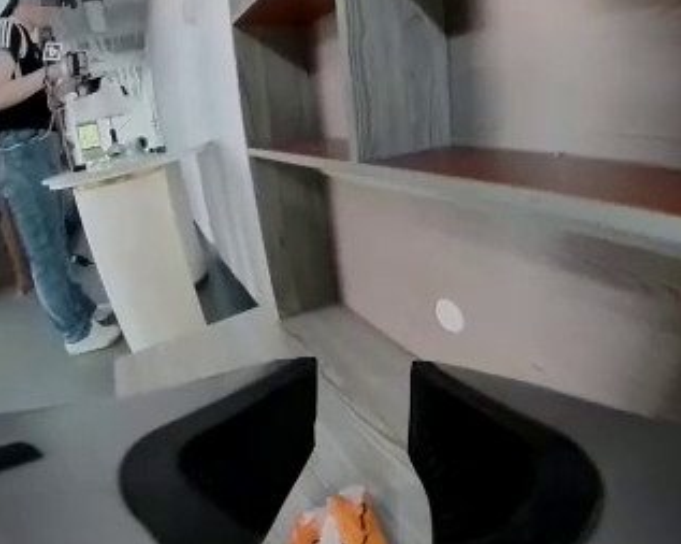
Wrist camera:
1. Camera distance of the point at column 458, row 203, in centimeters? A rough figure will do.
35 cm.
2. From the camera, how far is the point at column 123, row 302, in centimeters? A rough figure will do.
96 cm.
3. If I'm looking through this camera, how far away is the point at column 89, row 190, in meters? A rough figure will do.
0.78 m.
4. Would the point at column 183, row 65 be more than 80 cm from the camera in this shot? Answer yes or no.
Yes.
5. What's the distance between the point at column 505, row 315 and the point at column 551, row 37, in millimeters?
295 mm.
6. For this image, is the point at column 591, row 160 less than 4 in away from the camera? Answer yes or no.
No.
